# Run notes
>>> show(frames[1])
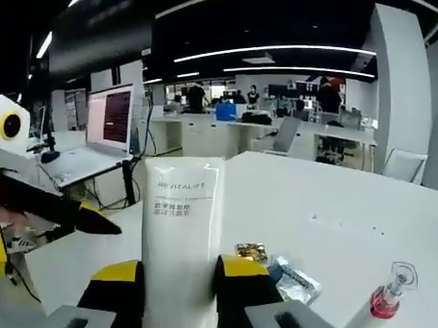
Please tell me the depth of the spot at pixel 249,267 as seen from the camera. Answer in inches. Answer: 3.6 inches
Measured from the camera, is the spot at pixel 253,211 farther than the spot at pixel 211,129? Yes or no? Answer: no
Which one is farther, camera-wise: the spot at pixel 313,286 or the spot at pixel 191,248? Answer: the spot at pixel 313,286
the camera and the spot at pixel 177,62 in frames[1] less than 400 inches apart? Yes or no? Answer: yes
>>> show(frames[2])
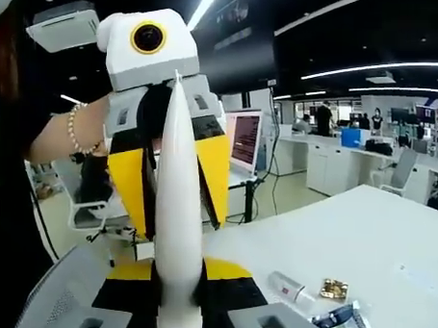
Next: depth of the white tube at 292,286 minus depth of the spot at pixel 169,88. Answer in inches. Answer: 6.8 inches
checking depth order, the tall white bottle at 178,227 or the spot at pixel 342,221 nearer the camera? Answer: the tall white bottle at 178,227
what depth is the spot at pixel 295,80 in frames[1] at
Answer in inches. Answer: 200.3 inches
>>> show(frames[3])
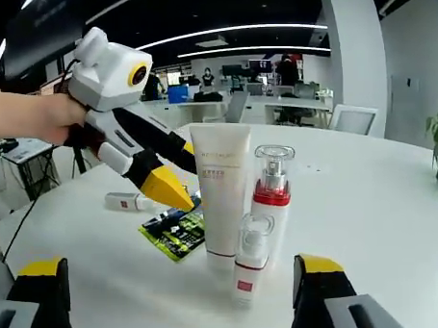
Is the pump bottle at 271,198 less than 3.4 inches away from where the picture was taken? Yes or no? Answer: no
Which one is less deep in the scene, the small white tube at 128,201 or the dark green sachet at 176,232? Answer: the dark green sachet
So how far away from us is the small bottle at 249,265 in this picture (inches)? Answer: 6.4 inches
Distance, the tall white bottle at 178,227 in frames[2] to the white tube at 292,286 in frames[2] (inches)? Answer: 14.5 inches
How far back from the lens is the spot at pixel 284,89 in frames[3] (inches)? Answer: 145.0 inches
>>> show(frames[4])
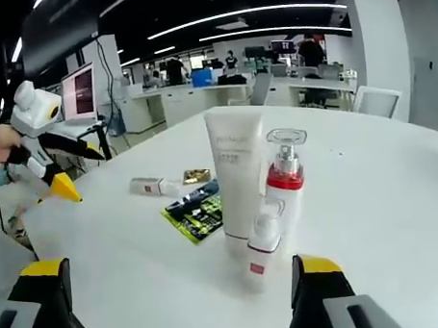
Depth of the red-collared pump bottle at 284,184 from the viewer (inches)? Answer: 7.4 inches
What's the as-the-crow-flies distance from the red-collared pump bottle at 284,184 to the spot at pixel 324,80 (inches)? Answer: 133.6 inches
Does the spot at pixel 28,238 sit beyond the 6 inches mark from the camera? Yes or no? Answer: yes
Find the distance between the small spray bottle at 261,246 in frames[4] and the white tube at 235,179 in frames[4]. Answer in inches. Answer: 3.1 inches
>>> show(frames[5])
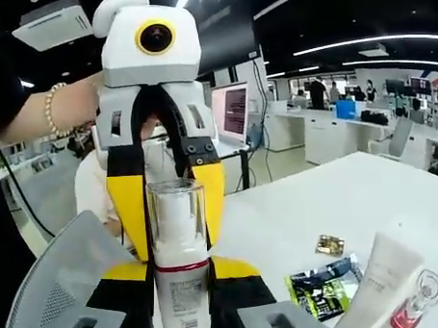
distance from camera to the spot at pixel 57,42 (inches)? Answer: 74.0 inches
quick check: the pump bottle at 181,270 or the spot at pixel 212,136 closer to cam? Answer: the pump bottle at 181,270
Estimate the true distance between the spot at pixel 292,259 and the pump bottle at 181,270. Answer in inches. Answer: 13.9 inches
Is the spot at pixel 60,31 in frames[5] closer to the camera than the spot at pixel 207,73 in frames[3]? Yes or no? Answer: yes
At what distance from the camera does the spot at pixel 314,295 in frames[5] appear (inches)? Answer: 10.3 inches
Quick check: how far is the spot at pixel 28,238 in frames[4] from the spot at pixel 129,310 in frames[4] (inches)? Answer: 13.8 inches
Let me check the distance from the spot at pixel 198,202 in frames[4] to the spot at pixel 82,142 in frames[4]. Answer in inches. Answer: 9.9 inches
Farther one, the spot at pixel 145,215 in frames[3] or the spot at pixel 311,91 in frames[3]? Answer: the spot at pixel 311,91 in frames[3]
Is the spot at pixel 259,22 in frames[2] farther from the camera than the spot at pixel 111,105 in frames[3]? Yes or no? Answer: yes
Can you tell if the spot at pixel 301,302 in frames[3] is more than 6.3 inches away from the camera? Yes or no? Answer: no
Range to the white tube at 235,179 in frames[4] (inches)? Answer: 8.6 inches
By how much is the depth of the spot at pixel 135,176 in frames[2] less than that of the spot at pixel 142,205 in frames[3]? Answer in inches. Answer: 11.5 inches
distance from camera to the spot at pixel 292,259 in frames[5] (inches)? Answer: 14.3 inches
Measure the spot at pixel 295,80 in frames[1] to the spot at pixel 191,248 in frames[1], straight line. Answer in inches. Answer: 234.6 inches
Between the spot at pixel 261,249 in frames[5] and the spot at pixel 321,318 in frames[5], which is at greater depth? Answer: the spot at pixel 261,249 in frames[5]
